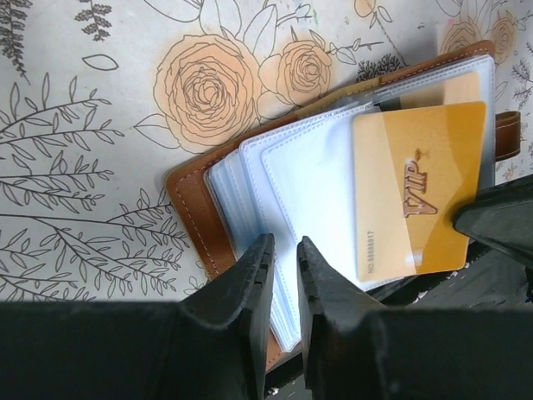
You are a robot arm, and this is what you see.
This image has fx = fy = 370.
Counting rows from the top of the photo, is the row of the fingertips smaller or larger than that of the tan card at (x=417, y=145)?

larger

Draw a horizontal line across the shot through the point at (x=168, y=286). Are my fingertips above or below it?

above

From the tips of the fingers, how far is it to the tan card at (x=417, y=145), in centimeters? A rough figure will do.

7 cm

